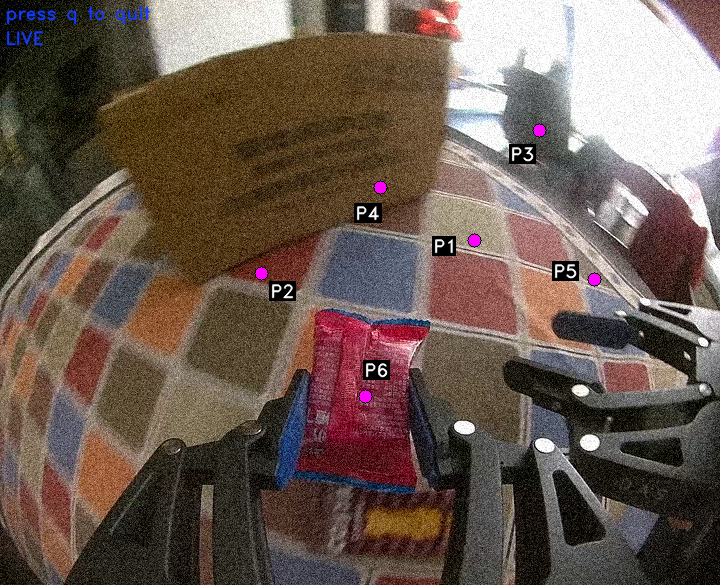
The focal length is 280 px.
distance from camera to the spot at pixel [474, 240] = 21.3cm
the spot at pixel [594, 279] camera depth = 19.2cm
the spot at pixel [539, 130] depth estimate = 84.1cm
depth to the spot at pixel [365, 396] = 10.9cm
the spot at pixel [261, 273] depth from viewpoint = 19.5cm
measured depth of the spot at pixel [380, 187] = 20.5cm
